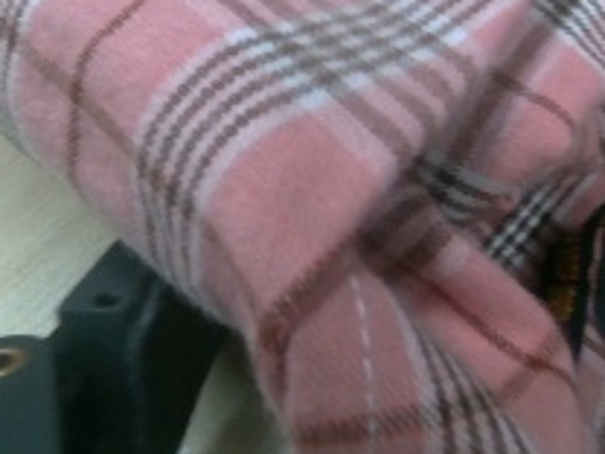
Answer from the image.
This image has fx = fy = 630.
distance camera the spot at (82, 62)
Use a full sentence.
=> The estimated depth of the spot at (82, 62) from the camera is 6.3 centimetres.
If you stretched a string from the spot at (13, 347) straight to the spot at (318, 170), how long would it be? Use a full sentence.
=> The actual distance between the spot at (13, 347) and the spot at (318, 170) is close to 3.8 centimetres.
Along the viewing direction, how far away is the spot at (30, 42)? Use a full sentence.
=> From the viewpoint of this photo, the spot at (30, 42) is 6.8 centimetres away.
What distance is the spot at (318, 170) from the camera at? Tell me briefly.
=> The spot at (318, 170) is at a depth of 5.2 centimetres.
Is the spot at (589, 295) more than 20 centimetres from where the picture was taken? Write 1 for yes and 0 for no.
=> 0
